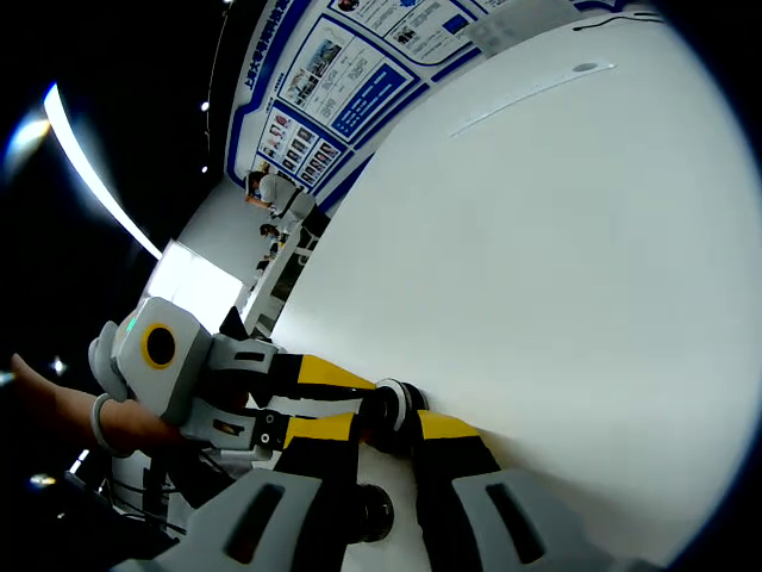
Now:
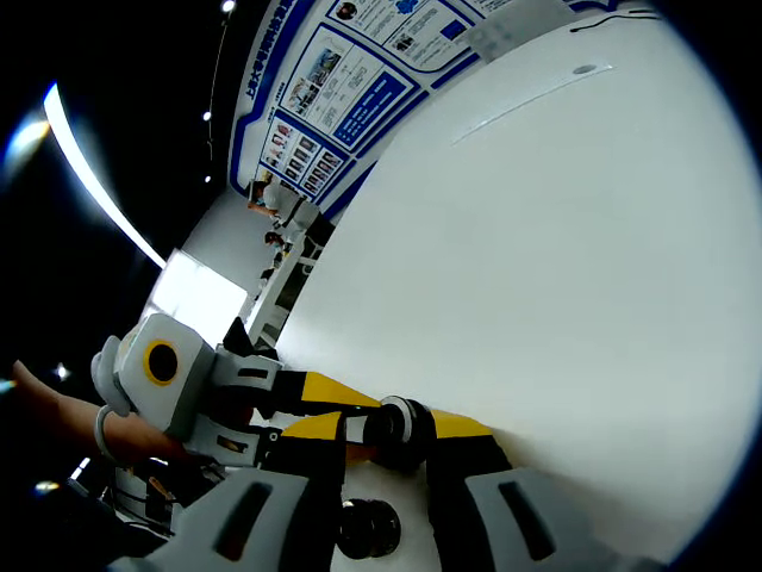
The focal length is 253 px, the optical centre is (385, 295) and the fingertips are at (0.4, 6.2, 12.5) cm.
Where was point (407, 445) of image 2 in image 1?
[398, 432]
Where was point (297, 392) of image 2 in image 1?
[293, 375]
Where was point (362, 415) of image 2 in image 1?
[357, 397]
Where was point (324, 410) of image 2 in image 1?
[321, 394]
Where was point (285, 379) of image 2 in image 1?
[281, 362]
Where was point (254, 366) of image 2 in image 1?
[250, 350]
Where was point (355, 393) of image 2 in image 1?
[351, 376]
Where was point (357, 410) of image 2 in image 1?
[353, 392]
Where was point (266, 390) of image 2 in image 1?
[262, 373]
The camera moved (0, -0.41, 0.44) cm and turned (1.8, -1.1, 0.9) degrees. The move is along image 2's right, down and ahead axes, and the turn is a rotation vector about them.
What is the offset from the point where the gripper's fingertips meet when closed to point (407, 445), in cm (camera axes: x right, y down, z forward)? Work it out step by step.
Same point in image 1: (398, 432)
Lens distortion: too large to triangulate
Estimated depth ≈ 10.4 cm
Right of the camera ≈ 1.0 cm
Down from the camera ≈ 7.1 cm
From the fingertips = (right, down, depth) - fingertips = (1.0, 7.1, 10.4) - (0.4, 6.2, 12.5) = (0.6, 0.9, -2.1) cm
Would the fingertips close on that exact spot? yes
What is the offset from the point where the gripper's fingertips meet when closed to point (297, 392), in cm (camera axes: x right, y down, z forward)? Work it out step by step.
Same point in image 1: (293, 375)
Lens distortion: small
With the camera's turn undone = (293, 375) rotated by (-1.8, 1.1, -0.9) degrees = (299, 385)
Disparity in y = 385 - 392 = -7 px, too small to triangulate
Estimated depth ≈ 13.5 cm
Right of the camera ≈ -5.2 cm
Down from the camera ≈ 5.8 cm
From the fingertips = (right, down, depth) - fingertips = (-5.2, 5.8, 13.5) - (0.4, 6.2, 12.5) = (-5.6, -0.4, 1.0) cm
Would the fingertips close on that exact spot? no
